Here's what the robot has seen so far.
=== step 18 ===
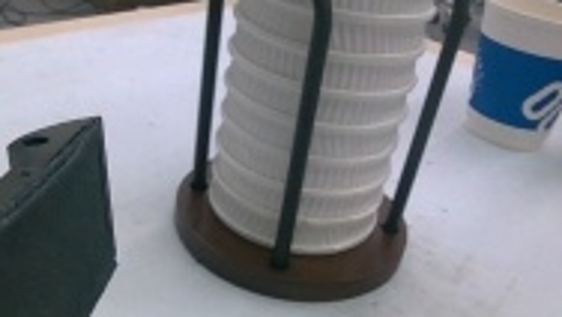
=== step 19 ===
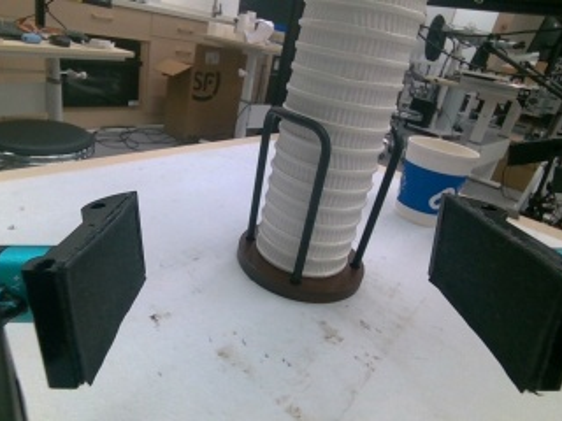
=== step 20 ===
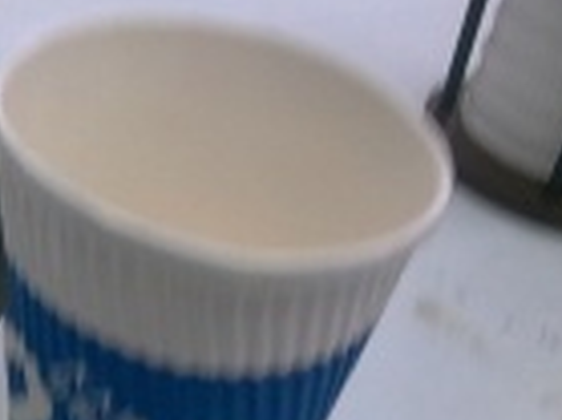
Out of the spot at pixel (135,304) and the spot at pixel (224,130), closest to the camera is the spot at pixel (135,304).
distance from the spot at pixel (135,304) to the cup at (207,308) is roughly 10 millimetres
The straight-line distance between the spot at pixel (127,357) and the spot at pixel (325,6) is 360 millimetres.
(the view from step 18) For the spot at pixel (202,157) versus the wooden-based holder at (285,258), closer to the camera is the wooden-based holder at (285,258).
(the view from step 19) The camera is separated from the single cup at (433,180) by 439 millimetres.
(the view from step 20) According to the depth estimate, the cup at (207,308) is 124 millimetres from the camera.
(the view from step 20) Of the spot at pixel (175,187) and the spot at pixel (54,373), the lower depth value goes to the spot at pixel (54,373).
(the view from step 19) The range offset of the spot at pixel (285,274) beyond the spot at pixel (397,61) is 50 millimetres.
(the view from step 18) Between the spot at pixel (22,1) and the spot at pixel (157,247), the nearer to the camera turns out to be the spot at pixel (157,247).
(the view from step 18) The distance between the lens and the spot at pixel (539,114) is 424 millimetres.
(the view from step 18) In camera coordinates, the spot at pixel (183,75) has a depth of 455 millimetres.
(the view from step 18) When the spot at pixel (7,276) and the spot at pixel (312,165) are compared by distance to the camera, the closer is the spot at pixel (7,276).
